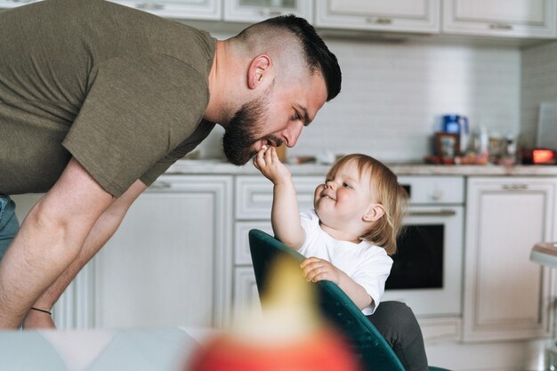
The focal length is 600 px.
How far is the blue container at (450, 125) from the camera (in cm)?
330.9
